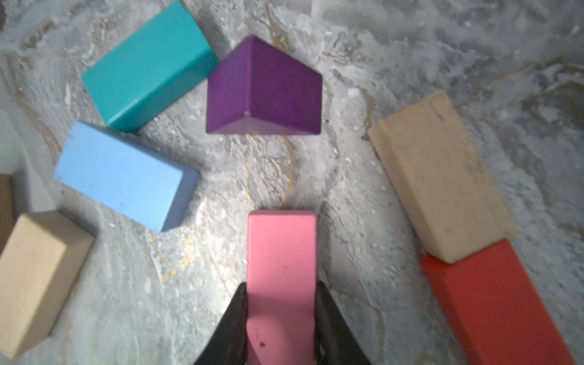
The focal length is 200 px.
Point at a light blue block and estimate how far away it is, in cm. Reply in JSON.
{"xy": [134, 180], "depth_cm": 8.8}
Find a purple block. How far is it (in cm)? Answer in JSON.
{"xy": [264, 93], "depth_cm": 7.7}
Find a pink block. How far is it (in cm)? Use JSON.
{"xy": [280, 231], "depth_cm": 8.2}
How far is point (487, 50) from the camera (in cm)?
9.2
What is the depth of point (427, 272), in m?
0.086
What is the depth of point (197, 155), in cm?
10.0
